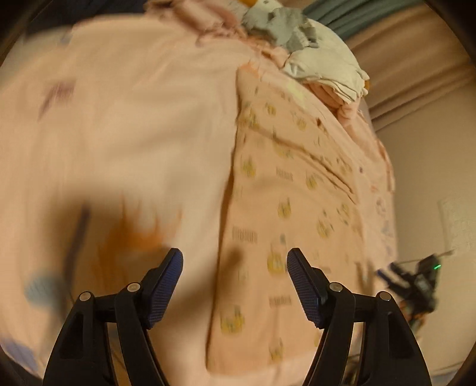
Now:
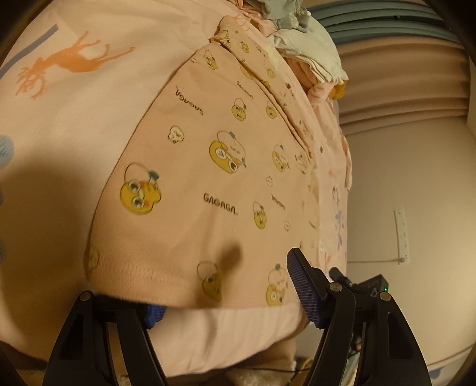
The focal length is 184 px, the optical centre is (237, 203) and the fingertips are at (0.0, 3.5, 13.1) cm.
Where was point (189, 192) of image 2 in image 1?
[260, 305]
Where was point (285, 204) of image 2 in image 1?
[331, 266]
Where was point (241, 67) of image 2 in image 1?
[274, 146]
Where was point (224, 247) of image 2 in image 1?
[285, 328]
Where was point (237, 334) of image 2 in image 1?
[293, 371]
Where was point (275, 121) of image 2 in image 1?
[316, 190]
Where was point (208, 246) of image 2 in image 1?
[275, 333]
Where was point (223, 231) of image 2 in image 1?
[284, 318]
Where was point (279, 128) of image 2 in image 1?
[320, 193]
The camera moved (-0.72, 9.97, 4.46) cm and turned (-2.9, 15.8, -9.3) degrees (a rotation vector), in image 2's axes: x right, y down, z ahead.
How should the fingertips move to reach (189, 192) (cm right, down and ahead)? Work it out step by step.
In image 1: (260, 305)
Lens distortion: too large to triangulate
Depth ≈ 11.6 cm
Right of the camera = (x - centre x) * depth / focal length = (189 - 237) * 11.6 / 184 = -3.0 cm
Down from the camera = (y - centre y) * depth / focal length = (192 - 203) * 11.6 / 184 = -0.7 cm
From the fingertips = (right, down, depth) - fingertips = (-3.0, -0.7, 11.6) - (0.0, 3.5, 13.1) = (-3.0, -4.2, -1.5) cm
Between the fingers? no
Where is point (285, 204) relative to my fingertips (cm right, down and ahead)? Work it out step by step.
In image 1: (331, 266)
Lens distortion: too large to triangulate
Depth ≈ 22.9 cm
Right of the camera = (x - centre x) * depth / focal length = (285 - 237) * 22.9 / 184 = 6.0 cm
Down from the camera = (y - centre y) * depth / focal length = (204 - 203) * 22.9 / 184 = 0.1 cm
From the fingertips = (right, down, depth) - fingertips = (6.0, 0.1, 22.9) - (0.0, 3.5, 13.1) = (6.0, -3.4, 9.8) cm
Between the fingers? no
